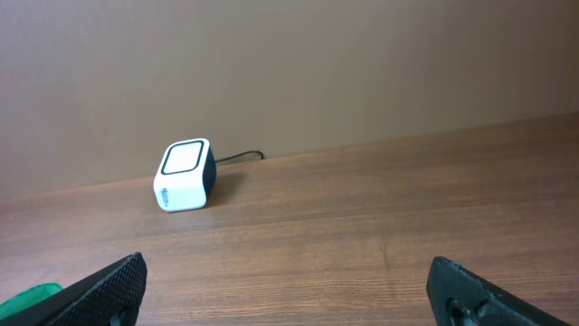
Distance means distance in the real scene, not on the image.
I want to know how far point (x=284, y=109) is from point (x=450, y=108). The distance is about 32.4 cm.
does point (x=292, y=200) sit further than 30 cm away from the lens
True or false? True
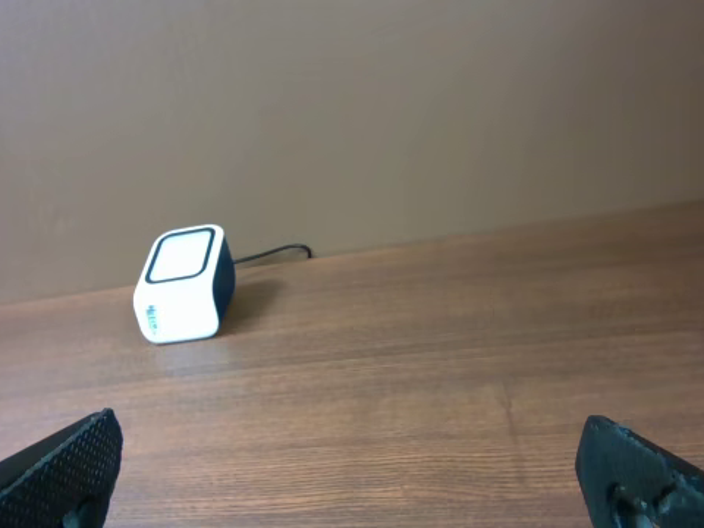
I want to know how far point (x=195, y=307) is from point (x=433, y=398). The distance is about 26.5 cm.
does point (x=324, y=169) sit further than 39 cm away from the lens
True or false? True
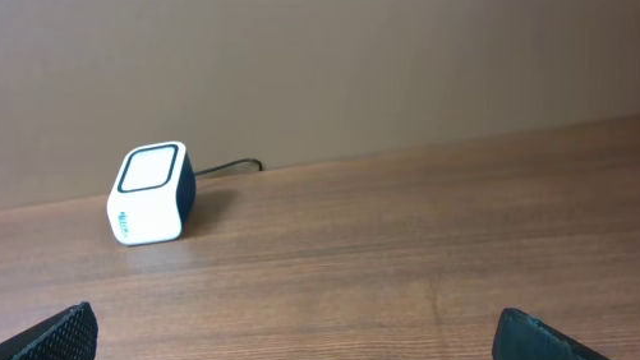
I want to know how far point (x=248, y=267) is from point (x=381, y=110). The distance is about 30.1 cm.
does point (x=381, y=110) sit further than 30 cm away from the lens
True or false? True
